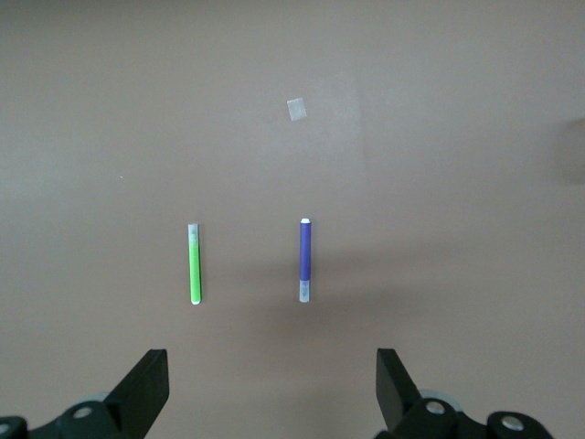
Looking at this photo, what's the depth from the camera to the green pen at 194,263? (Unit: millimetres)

563 millimeters

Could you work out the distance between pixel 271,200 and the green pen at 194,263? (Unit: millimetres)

160 millimeters

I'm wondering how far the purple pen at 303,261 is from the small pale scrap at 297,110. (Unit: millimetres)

227 millimeters

